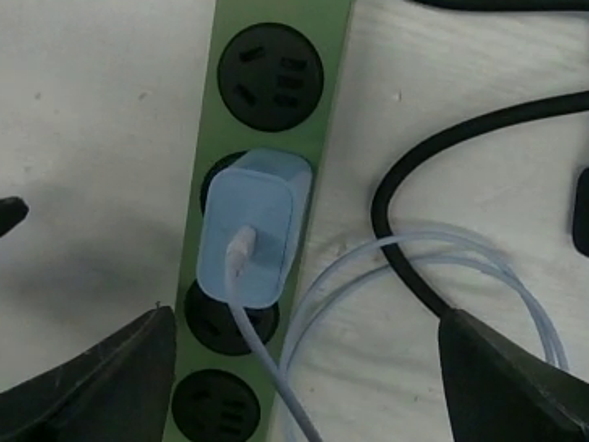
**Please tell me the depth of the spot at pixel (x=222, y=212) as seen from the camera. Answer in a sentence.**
The spot at pixel (x=222, y=212) sits about 192 mm away.

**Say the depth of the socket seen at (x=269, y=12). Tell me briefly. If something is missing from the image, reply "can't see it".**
218 mm from the camera.

